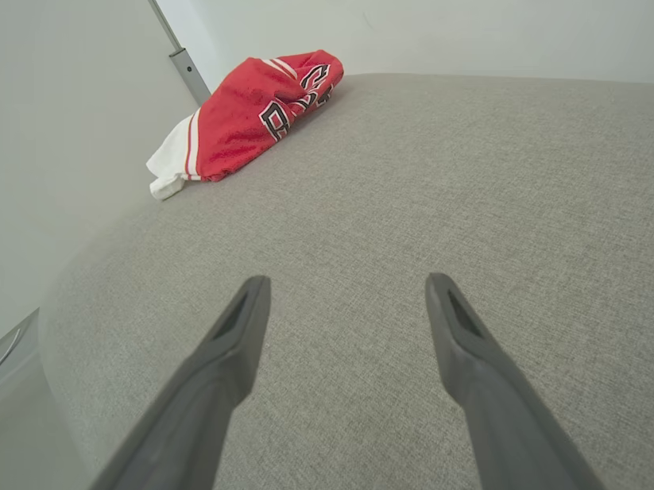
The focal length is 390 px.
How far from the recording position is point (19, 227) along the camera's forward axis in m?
0.901

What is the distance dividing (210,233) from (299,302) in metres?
0.141

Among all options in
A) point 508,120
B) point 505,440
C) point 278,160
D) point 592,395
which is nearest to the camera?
point 505,440

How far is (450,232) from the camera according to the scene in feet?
0.728

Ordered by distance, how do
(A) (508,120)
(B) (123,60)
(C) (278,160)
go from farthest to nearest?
1. (B) (123,60)
2. (C) (278,160)
3. (A) (508,120)

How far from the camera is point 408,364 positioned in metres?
0.177

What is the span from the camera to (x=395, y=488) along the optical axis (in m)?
0.145

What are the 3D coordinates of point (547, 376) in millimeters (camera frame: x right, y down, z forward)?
(90, 54, 145)

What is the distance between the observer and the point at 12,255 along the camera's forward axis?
2.969ft

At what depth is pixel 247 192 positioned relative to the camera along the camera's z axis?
1.188 feet

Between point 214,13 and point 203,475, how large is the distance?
3.548 ft

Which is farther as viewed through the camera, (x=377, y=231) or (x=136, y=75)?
(x=136, y=75)

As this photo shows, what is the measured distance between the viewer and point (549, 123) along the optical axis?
26.8 centimetres

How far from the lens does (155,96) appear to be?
1010mm

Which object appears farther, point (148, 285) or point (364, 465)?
point (148, 285)

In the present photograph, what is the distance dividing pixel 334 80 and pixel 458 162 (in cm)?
23.9

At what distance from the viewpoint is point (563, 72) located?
0.473 metres

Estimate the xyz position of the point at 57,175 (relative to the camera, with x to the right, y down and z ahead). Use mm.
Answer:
(-607, -157, 923)

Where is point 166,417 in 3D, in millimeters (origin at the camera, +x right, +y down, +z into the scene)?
(-28, 30, 66)

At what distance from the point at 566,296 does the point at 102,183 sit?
105.9 centimetres

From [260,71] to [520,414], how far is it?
15.75 inches

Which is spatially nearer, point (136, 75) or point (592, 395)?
point (592, 395)

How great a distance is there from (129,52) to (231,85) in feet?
2.374
